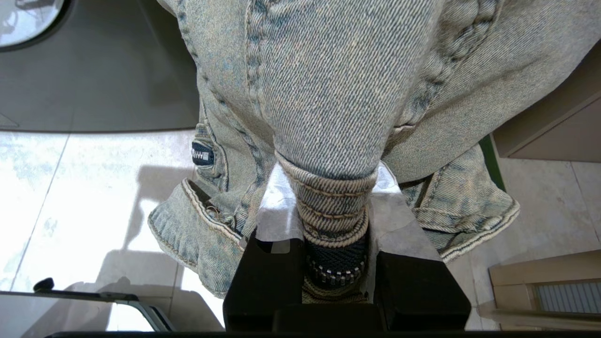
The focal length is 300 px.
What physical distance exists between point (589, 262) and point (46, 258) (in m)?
1.01

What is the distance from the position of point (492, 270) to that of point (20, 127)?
115.6 centimetres

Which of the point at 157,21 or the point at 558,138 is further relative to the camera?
the point at 558,138

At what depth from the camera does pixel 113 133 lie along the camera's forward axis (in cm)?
76.9

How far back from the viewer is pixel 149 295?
63.1cm

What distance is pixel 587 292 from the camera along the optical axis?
472 mm

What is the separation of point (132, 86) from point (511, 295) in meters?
0.88

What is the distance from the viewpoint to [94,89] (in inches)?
24.01

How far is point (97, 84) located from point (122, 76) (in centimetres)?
5.9

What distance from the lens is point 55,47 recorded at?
506 mm

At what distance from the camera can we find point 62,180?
718 millimetres

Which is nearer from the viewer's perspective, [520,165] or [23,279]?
[23,279]

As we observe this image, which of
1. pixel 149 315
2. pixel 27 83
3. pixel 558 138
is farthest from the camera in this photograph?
pixel 558 138

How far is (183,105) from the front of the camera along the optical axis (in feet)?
2.25

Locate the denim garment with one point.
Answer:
(328, 89)

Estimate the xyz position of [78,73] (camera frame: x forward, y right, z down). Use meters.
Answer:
(0.568, -0.416, -0.180)

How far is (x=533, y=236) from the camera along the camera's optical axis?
28.71 inches

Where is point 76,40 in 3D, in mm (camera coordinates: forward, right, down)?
(498, -367, -212)
